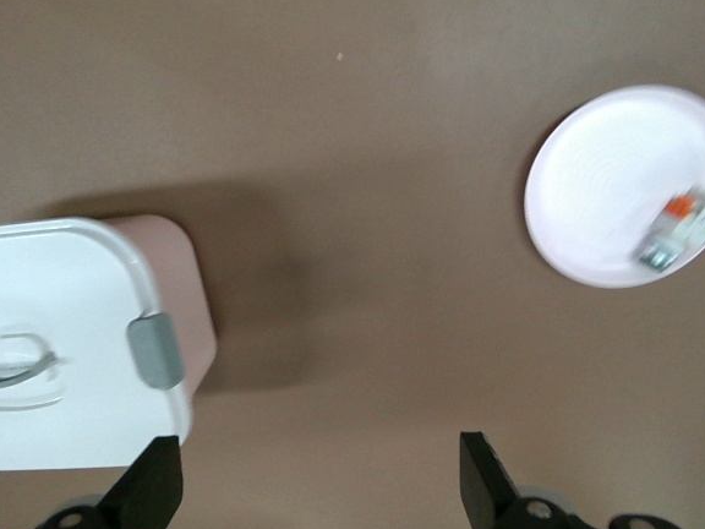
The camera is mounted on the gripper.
Operator: Say whether point (608, 11) is located less than 40 inches from the camera that shot this. Write 1 for yes and 0 for no.
Robot: 1
Operator: How far is point (211, 521) from me, looking through this camera in inches? A rough figure will do. Reply in plain English.
Robot: The range from the camera to point (211, 521) is 26 inches.
Operator: What's the z-distance of point (234, 39) from the camera in inches? A rough figure will do. Reply in plain English.
Robot: The distance between the camera and point (234, 39) comes out to 18 inches.
Operator: What's the range from the camera to point (682, 258) in inches? A rough figure will do. Reply in plain English.
Robot: The estimated depth of point (682, 258) from the camera is 18 inches.
Operator: I need the actual distance from point (608, 11) to point (211, 521), not the on-screen one. Measure in inches. A rough figure will do. Reply in plain English.
Robot: The actual distance between point (608, 11) and point (211, 521) is close to 30 inches.
